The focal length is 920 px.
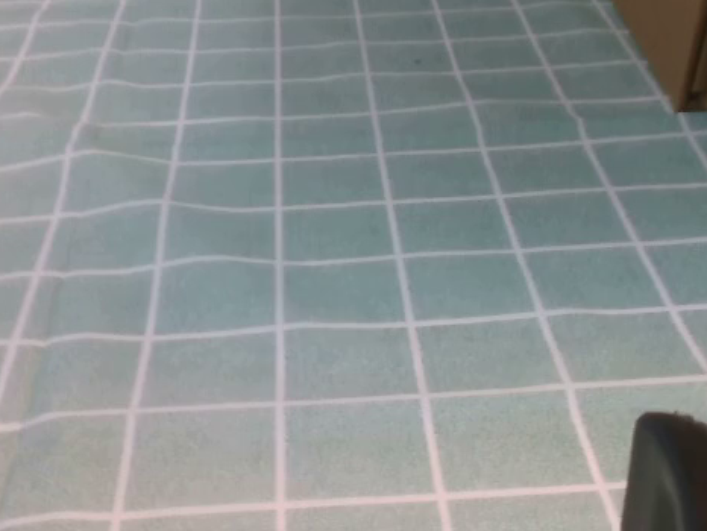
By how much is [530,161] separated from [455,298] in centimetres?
10.2

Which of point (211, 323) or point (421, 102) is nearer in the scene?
point (211, 323)

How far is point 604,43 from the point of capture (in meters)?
0.505

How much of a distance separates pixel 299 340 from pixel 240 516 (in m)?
0.075

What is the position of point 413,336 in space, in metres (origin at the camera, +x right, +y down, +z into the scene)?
(0.021, 0.025, 0.325)

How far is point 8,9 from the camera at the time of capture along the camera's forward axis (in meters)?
0.549

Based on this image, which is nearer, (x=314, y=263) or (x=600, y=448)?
(x=600, y=448)

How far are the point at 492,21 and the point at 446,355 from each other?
0.898 ft

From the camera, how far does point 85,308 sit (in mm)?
338

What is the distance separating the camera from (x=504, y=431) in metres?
0.291

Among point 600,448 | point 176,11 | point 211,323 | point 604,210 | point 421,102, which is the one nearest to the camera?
point 600,448

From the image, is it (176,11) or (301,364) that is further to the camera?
(176,11)

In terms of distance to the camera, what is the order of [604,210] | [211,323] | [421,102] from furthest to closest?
[421,102]
[604,210]
[211,323]

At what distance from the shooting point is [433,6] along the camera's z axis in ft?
1.789

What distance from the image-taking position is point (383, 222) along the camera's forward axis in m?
0.379

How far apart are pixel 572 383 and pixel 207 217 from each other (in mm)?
165

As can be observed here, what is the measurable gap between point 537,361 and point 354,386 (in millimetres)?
64

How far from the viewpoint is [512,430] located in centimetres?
29.1

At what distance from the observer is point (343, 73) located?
0.481m

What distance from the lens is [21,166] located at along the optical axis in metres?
0.415

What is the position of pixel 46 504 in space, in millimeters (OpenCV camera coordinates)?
(-90, 70, 270)

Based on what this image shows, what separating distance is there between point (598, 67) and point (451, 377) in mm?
242

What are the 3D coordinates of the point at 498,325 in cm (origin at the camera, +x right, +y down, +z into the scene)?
(5.2, 2.2, 32.9)
